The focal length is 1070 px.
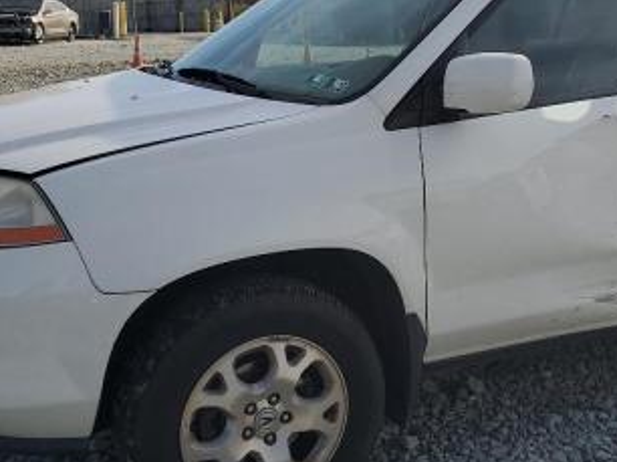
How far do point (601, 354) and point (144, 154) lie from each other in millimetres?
2453

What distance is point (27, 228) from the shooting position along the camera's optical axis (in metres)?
2.89

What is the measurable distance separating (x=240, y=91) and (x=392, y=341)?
96 cm

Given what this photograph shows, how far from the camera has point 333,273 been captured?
3.28 m

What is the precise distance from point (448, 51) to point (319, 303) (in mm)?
894

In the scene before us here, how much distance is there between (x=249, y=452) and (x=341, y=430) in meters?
0.29

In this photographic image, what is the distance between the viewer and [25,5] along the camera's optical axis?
103 feet

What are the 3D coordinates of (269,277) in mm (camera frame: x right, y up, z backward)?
(-110, -133, -3088)

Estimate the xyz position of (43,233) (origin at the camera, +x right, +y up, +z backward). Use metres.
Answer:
(-0.69, -0.01, -2.87)

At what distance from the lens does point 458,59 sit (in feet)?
10.3

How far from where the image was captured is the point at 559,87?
345 centimetres

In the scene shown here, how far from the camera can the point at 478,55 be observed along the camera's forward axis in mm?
3141

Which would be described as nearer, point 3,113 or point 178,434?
point 178,434

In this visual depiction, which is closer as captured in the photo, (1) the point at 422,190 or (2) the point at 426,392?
(1) the point at 422,190

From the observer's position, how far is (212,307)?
2.96 metres

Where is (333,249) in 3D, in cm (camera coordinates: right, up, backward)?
(7, -5, -310)

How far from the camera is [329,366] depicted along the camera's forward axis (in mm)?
3139

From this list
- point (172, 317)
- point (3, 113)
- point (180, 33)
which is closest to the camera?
point (172, 317)

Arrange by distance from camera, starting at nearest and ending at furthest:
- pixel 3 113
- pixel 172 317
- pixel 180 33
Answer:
1. pixel 172 317
2. pixel 3 113
3. pixel 180 33

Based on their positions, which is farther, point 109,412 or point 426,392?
point 426,392

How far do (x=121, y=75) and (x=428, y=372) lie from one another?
5.75ft

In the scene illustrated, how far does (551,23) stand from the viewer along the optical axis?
3.51 m

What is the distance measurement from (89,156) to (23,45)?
95.4ft
